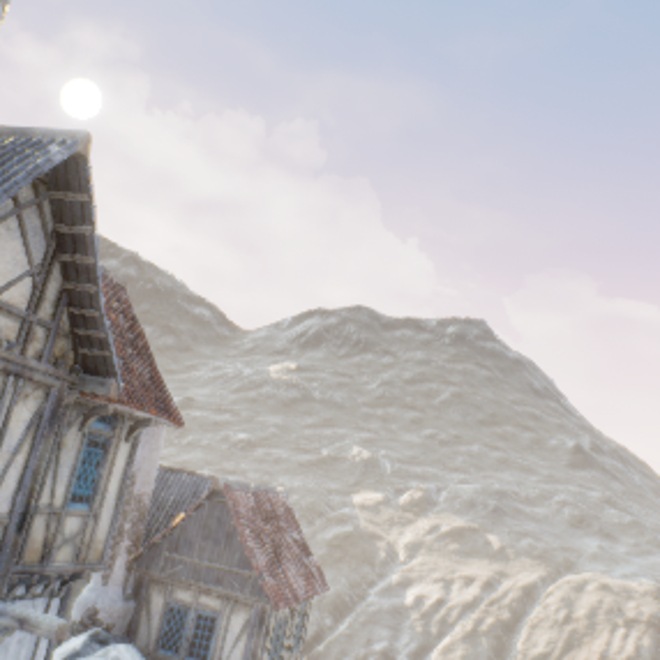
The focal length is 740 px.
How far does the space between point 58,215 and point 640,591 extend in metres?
59.1

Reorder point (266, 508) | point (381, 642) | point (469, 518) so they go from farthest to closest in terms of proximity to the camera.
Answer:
point (469, 518)
point (381, 642)
point (266, 508)

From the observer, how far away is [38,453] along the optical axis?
10.6 m

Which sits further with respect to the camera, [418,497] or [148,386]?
[418,497]

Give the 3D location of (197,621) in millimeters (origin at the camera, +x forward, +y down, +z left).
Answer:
(21916, 8220, 3782)

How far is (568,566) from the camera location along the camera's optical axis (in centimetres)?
6542

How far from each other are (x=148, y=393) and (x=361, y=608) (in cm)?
4271

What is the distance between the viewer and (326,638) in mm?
50751

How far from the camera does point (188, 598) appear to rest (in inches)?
871

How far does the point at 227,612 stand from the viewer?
71.6 feet

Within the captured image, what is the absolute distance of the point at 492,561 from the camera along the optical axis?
64.2m

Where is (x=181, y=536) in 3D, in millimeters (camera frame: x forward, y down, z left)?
(22435, 5990, 4388)

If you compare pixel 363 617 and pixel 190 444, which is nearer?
pixel 363 617

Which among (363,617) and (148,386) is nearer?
(148,386)

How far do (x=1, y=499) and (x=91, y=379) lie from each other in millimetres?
2035

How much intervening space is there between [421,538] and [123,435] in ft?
184

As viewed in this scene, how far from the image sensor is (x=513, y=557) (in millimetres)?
65836

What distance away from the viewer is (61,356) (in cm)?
1088

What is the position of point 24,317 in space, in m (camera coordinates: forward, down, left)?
(9.97, -0.21, 4.12)

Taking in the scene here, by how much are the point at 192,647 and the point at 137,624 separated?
5.89 feet

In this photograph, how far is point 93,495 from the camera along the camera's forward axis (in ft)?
46.6

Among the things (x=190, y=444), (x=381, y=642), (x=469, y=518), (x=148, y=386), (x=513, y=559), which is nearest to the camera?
(x=148, y=386)

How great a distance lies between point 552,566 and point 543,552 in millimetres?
2629
